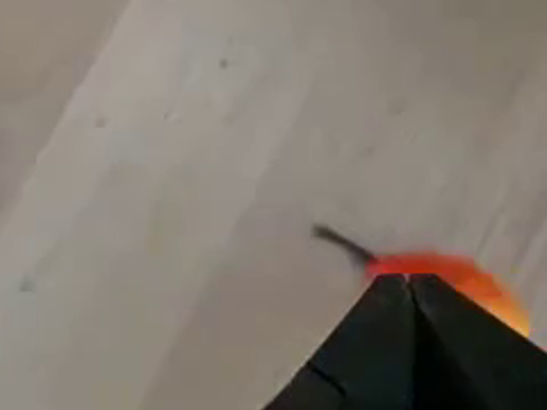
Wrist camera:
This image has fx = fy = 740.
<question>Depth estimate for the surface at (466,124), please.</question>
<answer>18.5 cm</answer>
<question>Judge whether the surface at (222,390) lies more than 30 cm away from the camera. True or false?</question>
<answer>false</answer>
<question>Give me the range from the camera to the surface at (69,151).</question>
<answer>17.1 cm</answer>
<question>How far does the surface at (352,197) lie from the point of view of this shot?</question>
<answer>18.0 cm</answer>
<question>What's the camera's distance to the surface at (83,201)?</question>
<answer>17.1 cm</answer>
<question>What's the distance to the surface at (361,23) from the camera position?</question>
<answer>18.3 cm</answer>
